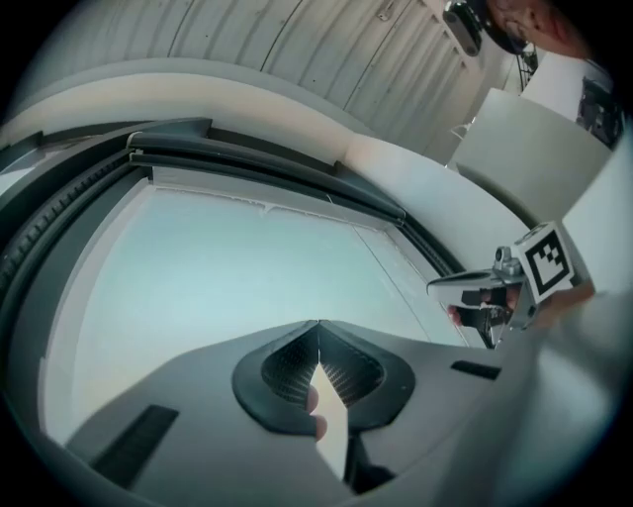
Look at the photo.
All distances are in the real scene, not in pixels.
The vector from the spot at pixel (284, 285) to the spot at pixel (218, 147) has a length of 28.7 centimeters.
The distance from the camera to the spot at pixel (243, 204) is 30.6 centimeters.
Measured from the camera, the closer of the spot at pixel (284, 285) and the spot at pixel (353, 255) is the spot at pixel (284, 285).
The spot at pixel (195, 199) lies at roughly 24.5 centimeters from the camera.
